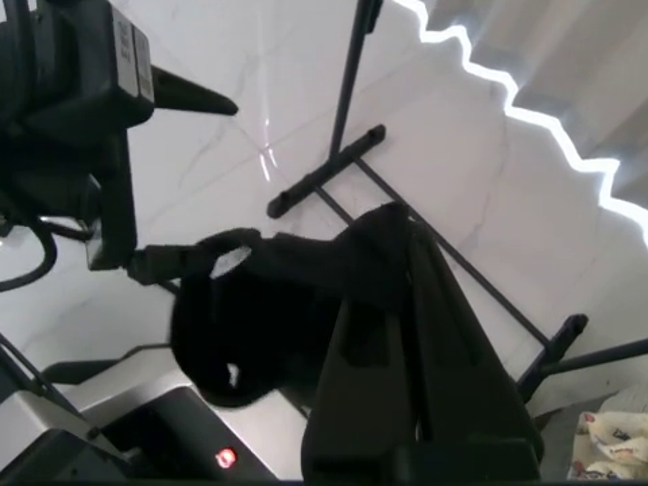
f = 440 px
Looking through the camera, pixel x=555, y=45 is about 101.8 centimetres away.
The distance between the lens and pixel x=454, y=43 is 131.2 centimetres.
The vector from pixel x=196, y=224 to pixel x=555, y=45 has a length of 97.7 centimetres.
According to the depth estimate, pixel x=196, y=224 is 106.7 centimetres from the camera.
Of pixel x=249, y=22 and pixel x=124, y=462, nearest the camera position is pixel x=124, y=462.
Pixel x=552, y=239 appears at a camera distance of 114.3 centimetres.
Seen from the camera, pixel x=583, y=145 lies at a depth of 114.8 centimetres.
